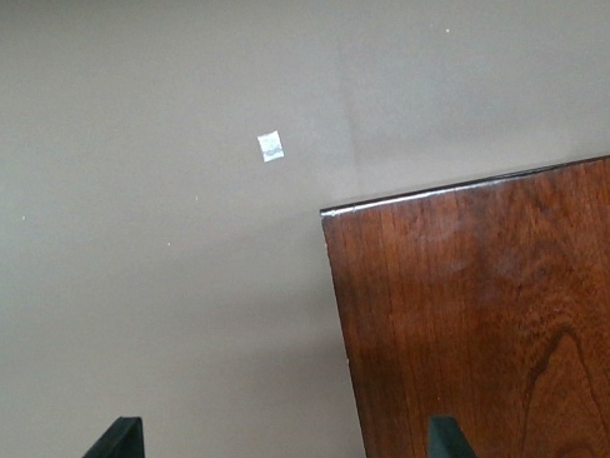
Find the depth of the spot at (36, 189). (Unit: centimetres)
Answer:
Approx. 58.7 centimetres
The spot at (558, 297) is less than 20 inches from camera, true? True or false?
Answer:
True
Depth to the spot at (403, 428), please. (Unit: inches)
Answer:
Approx. 13.9 inches
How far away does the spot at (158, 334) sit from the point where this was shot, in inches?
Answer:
Approx. 23.0 inches
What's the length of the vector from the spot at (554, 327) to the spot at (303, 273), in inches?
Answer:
Approx. 11.4 inches
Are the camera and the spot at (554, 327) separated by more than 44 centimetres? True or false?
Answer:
False
